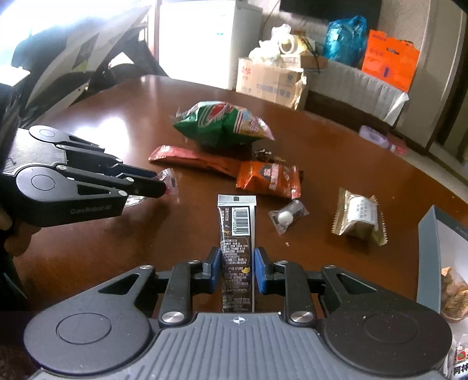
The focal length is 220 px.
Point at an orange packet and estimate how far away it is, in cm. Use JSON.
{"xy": [257, 177], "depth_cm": 25.0}
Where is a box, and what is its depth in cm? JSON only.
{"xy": [296, 61], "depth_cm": 128.2}
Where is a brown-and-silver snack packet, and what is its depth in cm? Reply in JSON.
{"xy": [358, 217], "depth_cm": 21.2}
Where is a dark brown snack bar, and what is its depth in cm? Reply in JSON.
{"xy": [234, 252], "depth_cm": 12.9}
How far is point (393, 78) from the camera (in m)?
1.244
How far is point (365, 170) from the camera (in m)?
0.348
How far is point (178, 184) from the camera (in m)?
0.261
